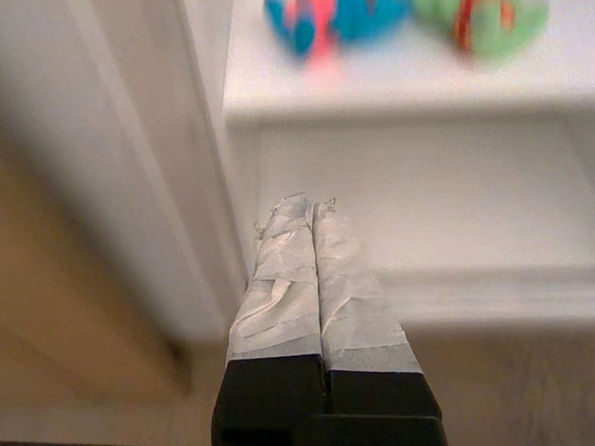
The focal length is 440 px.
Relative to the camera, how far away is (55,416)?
0.799 meters

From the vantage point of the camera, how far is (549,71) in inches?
22.03

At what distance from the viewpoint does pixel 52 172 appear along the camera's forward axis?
17.60 inches

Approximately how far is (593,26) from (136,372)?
820 millimetres

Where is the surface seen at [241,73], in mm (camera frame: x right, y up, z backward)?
(-74, 198, -574)

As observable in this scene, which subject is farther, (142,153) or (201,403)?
(201,403)

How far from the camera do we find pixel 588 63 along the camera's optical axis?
56.6cm

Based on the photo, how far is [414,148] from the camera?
1.080 m

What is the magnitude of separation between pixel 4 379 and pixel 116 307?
13.24 inches

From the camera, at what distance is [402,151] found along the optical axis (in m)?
1.075

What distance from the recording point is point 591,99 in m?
0.545

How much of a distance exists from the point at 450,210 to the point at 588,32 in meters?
0.435

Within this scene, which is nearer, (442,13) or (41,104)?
(41,104)

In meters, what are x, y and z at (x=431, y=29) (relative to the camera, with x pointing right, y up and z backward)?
(0.185, 0.268, -0.615)

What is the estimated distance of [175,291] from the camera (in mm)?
685

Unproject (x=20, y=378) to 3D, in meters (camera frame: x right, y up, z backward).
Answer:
(-0.452, -0.254, -0.667)

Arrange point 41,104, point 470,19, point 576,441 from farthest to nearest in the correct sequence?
point 576,441 > point 470,19 > point 41,104

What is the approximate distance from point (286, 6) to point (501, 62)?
0.935ft

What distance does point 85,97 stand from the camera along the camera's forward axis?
384 millimetres

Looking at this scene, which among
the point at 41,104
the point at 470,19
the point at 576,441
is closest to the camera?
the point at 41,104

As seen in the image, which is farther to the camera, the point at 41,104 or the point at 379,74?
the point at 379,74

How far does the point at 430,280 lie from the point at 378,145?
0.375m

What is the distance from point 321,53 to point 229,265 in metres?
0.328
